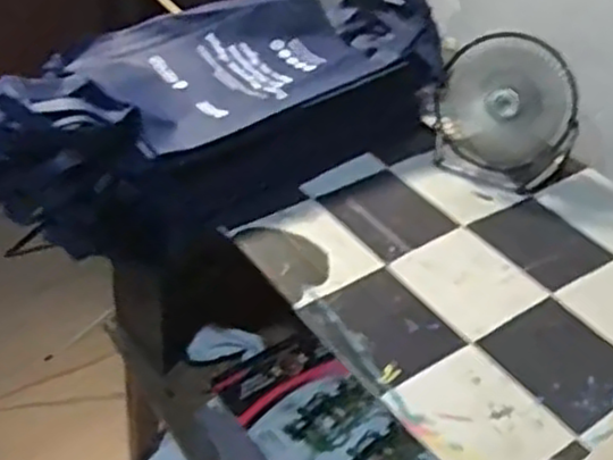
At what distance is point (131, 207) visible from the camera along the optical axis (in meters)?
1.013

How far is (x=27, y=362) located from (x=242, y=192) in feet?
2.880

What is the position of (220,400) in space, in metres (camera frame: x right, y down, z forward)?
(-0.133, 0.262, 1.280)

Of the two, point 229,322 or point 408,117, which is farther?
point 229,322

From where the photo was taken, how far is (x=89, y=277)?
183.4cm

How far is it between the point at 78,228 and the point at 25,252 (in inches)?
37.80

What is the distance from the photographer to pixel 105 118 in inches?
37.39

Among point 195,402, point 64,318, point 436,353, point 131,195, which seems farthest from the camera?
point 64,318

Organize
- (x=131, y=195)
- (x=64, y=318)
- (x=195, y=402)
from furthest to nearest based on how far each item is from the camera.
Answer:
(x=64, y=318), (x=195, y=402), (x=131, y=195)

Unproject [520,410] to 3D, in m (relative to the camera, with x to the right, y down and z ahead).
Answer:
(0.207, 0.174, 0.805)

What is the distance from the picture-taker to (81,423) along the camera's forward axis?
1.683m

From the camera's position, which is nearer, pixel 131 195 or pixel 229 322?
pixel 131 195

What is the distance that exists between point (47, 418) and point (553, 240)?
1132mm

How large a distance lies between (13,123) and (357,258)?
1.398ft

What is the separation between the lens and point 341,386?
4.194ft

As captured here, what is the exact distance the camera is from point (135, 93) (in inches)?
42.34

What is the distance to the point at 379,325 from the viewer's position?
0.880m

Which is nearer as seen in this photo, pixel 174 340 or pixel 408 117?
pixel 408 117

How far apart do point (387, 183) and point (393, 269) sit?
0.171m

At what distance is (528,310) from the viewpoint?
90.8 cm

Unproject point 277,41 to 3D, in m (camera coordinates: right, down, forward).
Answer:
(-0.044, -0.285, 1.214)

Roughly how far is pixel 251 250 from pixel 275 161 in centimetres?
14.0

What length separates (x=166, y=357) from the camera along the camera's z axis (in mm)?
1378
